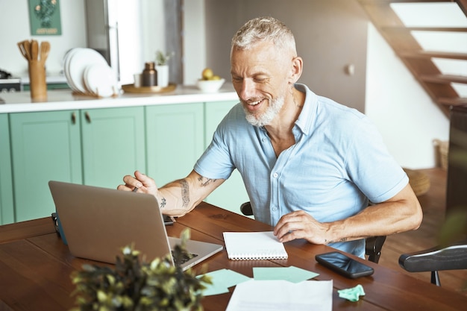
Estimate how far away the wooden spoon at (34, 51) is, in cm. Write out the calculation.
Edge pixels: (34, 39), (34, 60)
True span parallel to the image plane ≈ 11.9 cm
Span in pixels = 60 − 39 = 21 px
Focal length ≈ 630 px
Distance from the camera = focal length × true span ÷ span in pixels = 630 × 11.9 ÷ 21 = 357.0 cm
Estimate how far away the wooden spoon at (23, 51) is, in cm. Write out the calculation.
Edge pixels: (25, 40), (26, 60)
True span parallel to the image plane ≈ 11.8 cm
Span in pixels = √((26 − 25)² + (60 − 40)²) = 20 px
Distance from the camera = focal length × true span ÷ span in pixels = 630 × 11.8 ÷ 20 = 371.7 cm
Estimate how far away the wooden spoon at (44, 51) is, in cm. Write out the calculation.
Edge pixels: (45, 41), (44, 65)
True span parallel to the image plane ≈ 14.4 cm
Span in pixels = √((45 − 44)² + (65 − 41)²) = 24 px
Distance from the camera = focal length × true span ÷ span in pixels = 630 × 14.4 ÷ 24 = 378.0 cm
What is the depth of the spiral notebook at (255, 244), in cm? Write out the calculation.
Edge pixels: (224, 246), (284, 245)
True span parallel to the image plane ≈ 16.8 cm
Span in pixels = √((284 − 224)² + (246 − 245)²) = 60 px
Distance from the camera = focal length × true span ÷ span in pixels = 630 × 16.8 ÷ 60 = 176.4 cm
